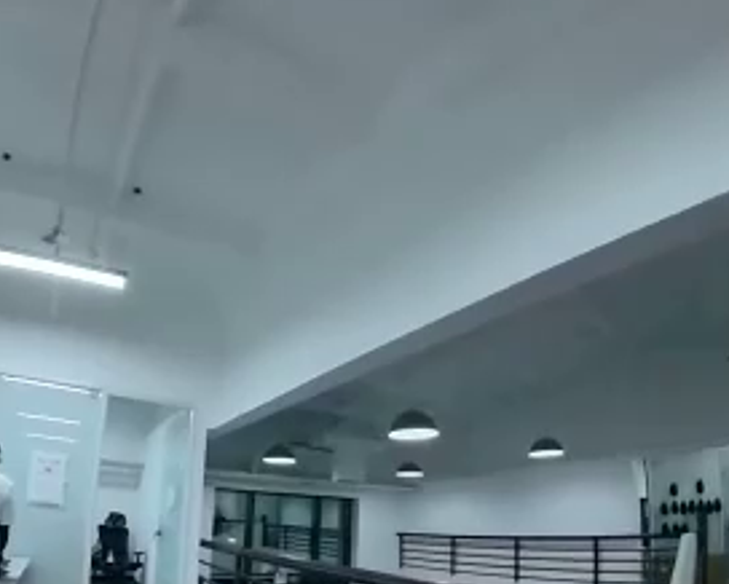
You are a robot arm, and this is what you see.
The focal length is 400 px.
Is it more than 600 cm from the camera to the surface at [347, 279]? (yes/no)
no
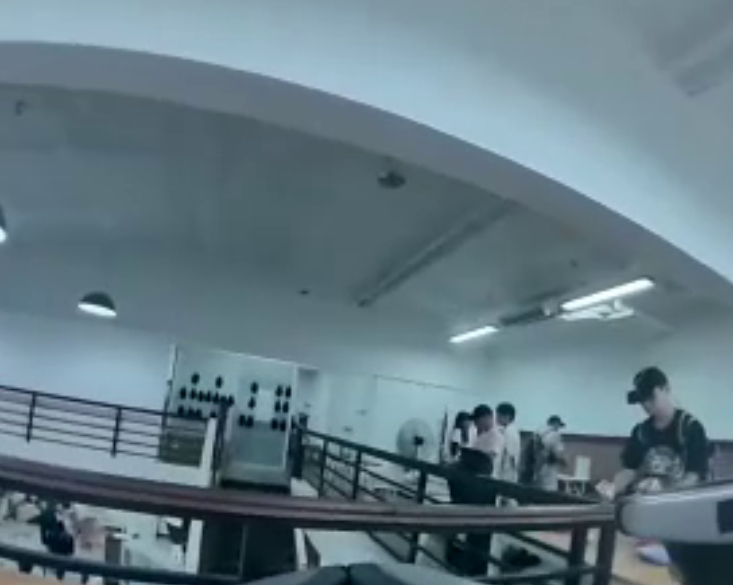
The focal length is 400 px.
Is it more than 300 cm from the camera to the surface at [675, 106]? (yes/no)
no
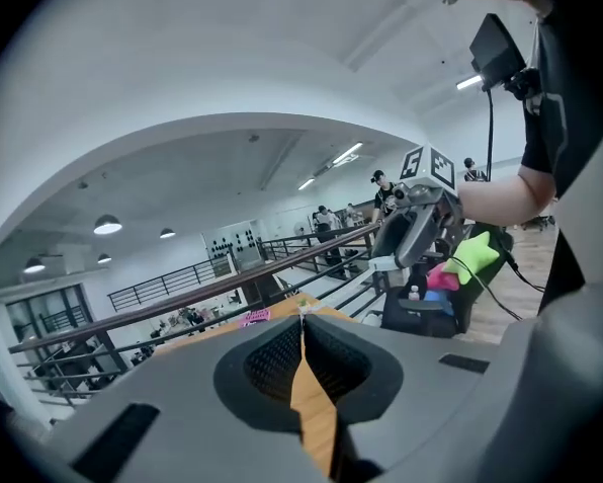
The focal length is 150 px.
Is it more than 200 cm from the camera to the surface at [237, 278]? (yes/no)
no
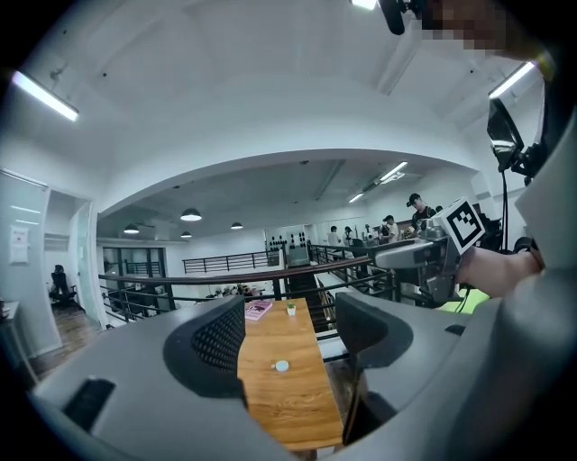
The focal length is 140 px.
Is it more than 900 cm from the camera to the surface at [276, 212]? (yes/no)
no
